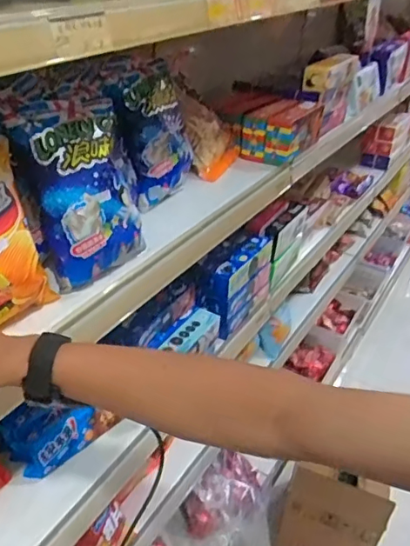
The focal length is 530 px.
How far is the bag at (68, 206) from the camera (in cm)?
69.2
